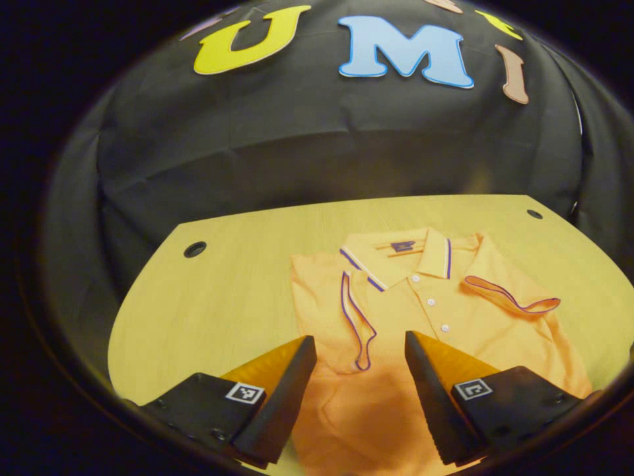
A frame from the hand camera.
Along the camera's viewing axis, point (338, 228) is 0.427 meters out.
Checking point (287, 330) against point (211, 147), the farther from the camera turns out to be point (211, 147).
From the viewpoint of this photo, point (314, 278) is 0.288 meters away.
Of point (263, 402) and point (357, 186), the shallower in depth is point (263, 402).
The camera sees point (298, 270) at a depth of 0.304 meters.
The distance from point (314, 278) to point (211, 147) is 0.480 meters.
